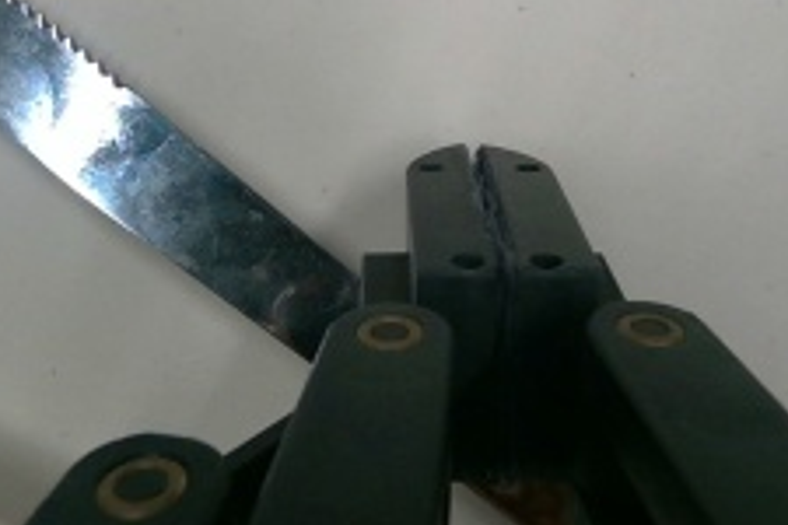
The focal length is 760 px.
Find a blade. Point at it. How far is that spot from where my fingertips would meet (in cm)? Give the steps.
Where the fingertips would meet: pixel (489, 288), depth ≈ 11.2 cm
Blade: pixel (96, 134), depth ≈ 9.7 cm
Forward = object depth − fingertip depth = 9.7 − 11.2 = -1.5 cm
Right of the fingertips ≈ -5.2 cm
Down from the fingertips ≈ -2.1 cm
Total distance = √(forward² + right² + down²) = √((-1.5)² + (-5.2)² + (-2.1)²) = 5.8 cm
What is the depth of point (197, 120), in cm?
10.2
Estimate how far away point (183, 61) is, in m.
0.10
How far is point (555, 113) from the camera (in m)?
0.11
